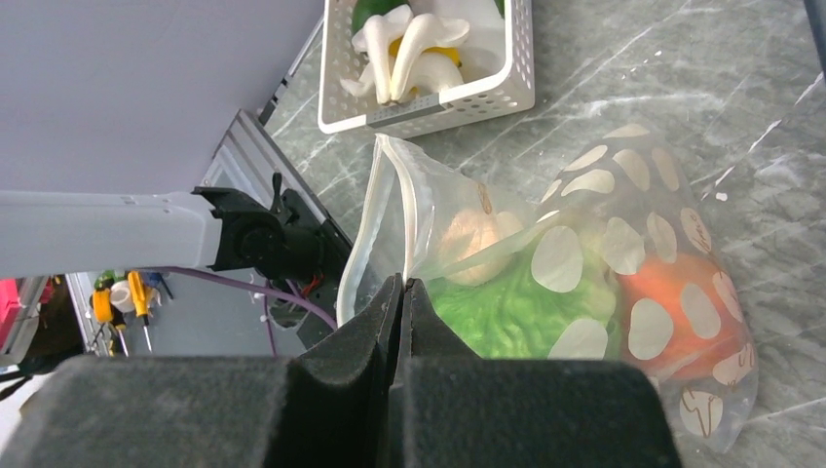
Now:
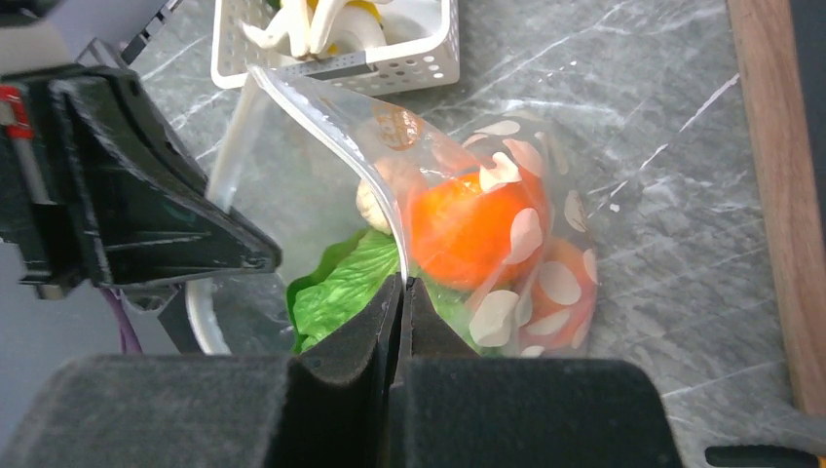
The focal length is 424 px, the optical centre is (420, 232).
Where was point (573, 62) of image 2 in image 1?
[657, 53]
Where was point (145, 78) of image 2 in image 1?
[275, 135]
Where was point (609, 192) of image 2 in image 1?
[713, 181]
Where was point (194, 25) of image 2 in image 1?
[309, 84]
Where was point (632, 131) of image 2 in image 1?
[735, 112]
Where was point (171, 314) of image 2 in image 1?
[307, 330]
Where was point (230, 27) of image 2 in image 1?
[332, 84]
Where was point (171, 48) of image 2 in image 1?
[293, 106]
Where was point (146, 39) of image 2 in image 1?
[275, 102]
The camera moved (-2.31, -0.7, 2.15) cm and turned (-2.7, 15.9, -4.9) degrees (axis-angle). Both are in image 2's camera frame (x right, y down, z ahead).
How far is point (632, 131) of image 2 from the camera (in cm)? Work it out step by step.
In image 1: (735, 112)
Lens distortion: small
Corrected for the turn = (735, 112) rotated by (2.7, -15.9, 4.9) degrees = (591, 128)
Parallax in x = 591 - 632 = -41 px
Pixels from centre = 591 - 420 = 171 px
Depth = (focal length · move right - pixels from centre · move ahead) / parallax = (424 · (-2.31) - 171 · 2.15) / (-41) = (-979.44 - 367.65) / (-41) = -1347.09 / (-41) = 32.9 cm
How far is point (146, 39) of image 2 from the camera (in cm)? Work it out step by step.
In image 1: (275, 102)
Lens distortion: small
Corrected for the turn = (275, 102) rotated by (2.7, -15.9, 4.9) degrees = (137, 39)
Parallax in x = 137 - 146 = -9 px, too small to triangulate
Depth by eye ≈ 54.1 cm
